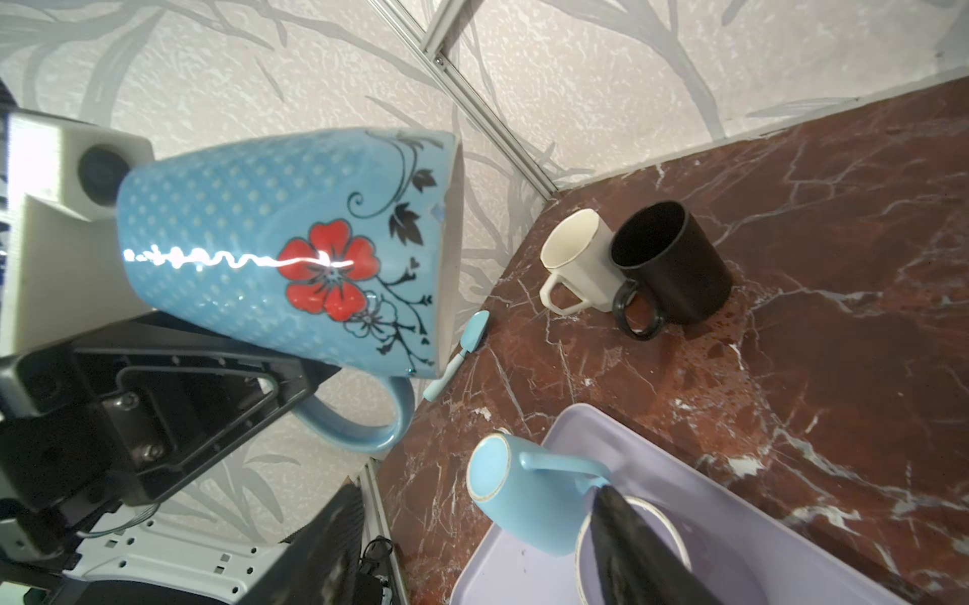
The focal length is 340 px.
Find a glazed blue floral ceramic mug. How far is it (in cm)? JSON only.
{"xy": [290, 240], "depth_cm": 9.1}
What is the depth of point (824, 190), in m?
0.329
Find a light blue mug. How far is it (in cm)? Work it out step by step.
Pixel: (530, 486)
Edges: (508, 531), (548, 451)
Span in pixels = sqrt((548 - 508)^2 + (531 - 451)^2) = 89 px
Real span: about 7.4 cm
Distance from the camera = focal length * real span / span in pixels = 340 * 7.4 / 89 = 28.3 cm
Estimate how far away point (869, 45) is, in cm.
34.1
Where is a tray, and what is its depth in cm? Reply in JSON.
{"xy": [509, 572], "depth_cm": 35.3}
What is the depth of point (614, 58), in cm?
50.6
